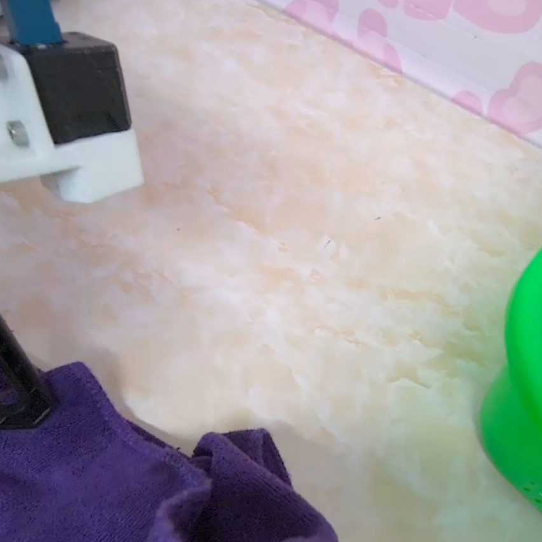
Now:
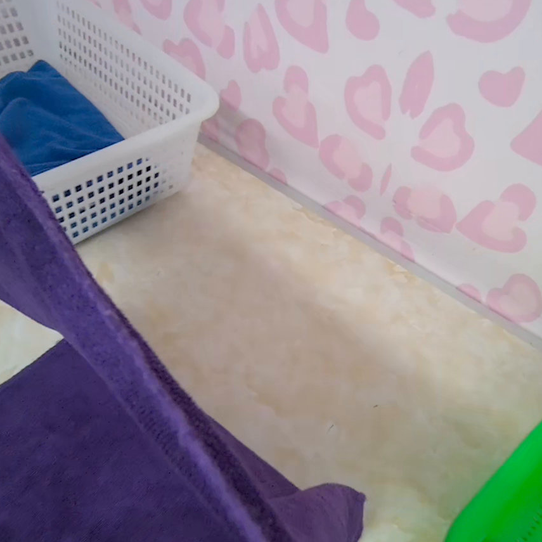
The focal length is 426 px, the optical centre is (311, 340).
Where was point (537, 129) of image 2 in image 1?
out of view
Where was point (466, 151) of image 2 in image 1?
out of view
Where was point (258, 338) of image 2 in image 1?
[223, 148]
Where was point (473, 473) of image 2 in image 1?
[497, 282]
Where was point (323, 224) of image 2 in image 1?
[287, 22]
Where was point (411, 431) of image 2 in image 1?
[422, 242]
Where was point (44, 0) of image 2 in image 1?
out of view
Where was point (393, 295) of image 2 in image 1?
[382, 100]
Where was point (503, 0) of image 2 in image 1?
out of view
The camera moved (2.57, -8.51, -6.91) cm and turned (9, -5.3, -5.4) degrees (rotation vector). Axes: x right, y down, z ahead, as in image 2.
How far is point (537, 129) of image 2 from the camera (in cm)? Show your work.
Match in image 1: out of view, so can't triangulate
Estimated depth: about 37.5 cm
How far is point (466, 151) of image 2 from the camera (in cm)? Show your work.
Match in image 1: out of view, so can't triangulate
Estimated depth: about 41.9 cm
